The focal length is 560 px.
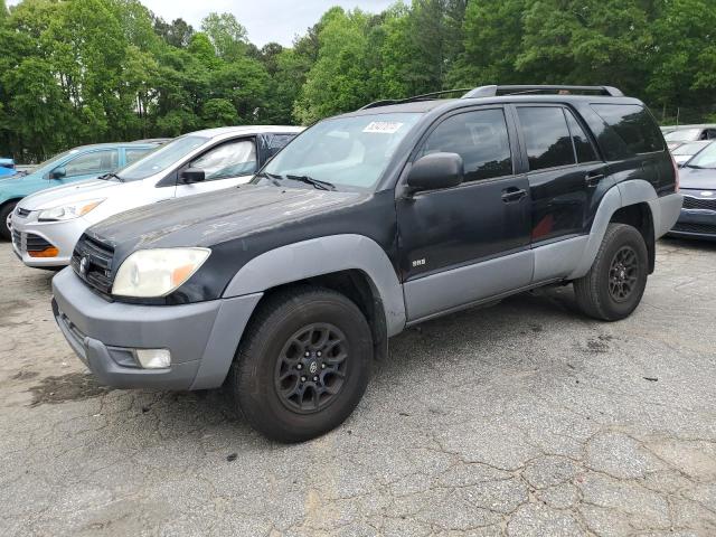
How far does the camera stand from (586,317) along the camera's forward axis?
468cm

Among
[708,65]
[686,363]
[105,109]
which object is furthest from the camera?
[105,109]

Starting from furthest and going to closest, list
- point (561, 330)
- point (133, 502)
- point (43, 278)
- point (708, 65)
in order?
1. point (708, 65)
2. point (43, 278)
3. point (561, 330)
4. point (133, 502)

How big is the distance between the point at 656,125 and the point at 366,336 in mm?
3417

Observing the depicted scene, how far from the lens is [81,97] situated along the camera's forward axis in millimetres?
35031

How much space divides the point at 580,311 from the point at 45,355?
168 inches

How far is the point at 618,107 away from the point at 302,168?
8.82 ft

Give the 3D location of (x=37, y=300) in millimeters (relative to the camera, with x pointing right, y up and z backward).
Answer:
(-3352, -333, -5902)

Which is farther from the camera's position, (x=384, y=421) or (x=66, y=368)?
(x=66, y=368)

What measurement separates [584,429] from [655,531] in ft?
2.60

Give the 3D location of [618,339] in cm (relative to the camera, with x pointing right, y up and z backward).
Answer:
(195, -53, -423)

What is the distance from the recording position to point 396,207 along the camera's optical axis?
3.18 m

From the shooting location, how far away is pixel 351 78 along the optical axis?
5469 centimetres

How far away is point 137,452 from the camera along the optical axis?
2.93 metres

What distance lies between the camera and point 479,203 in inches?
139

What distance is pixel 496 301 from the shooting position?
3887mm

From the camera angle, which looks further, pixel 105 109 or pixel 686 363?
pixel 105 109

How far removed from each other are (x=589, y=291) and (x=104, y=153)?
7616 millimetres

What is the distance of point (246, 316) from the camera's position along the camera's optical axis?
8.73ft

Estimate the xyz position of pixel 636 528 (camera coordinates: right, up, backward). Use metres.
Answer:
(1.10, -1.03, -2.23)

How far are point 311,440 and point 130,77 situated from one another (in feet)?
132

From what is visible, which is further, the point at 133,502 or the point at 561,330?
the point at 561,330

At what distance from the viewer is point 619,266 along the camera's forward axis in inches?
177
